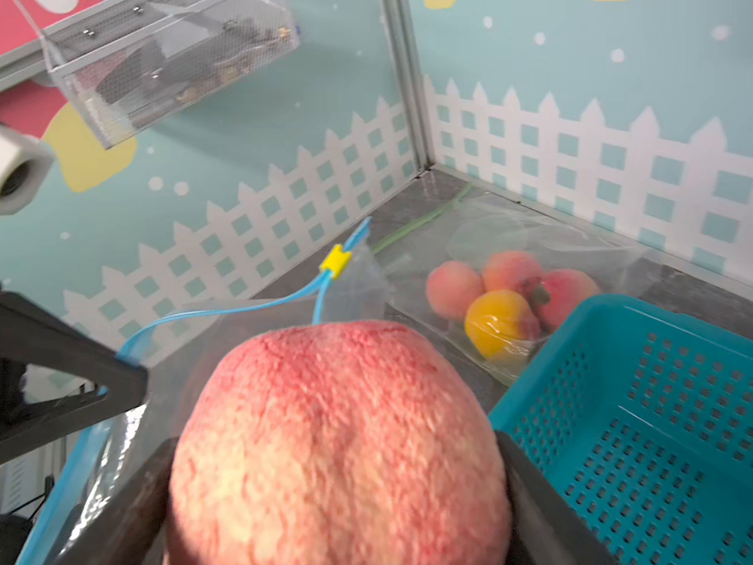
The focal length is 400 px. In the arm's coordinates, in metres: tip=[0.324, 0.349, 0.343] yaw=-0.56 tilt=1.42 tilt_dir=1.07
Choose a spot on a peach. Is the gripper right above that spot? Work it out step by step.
Peach: at (336, 467)
Spot straight below the gripper: (335, 472)
Error right in the image ≈ 0.008 m
Error up in the image ≈ -0.014 m
Image right, in the arm's axes = (cos(yaw), sin(yaw)) = (cos(-0.56), sin(-0.56)) = (0.847, -0.531)
Image up, in the arm's axes = (-sin(yaw), cos(yaw)) = (0.531, 0.847)
Move = error right × image right + error up × image up = 0.008 × (0.847, -0.531) + (-0.014) × (0.531, 0.847) = (-0.001, -0.016) m
New position = tip + move = (0.324, 0.349) + (-0.001, -0.016) = (0.323, 0.333) m
Distance to move = √((-0.001)² + (-0.016)²) = 0.016 m
Lined up (within 0.02 m)? 0.016 < 0.02, so yes
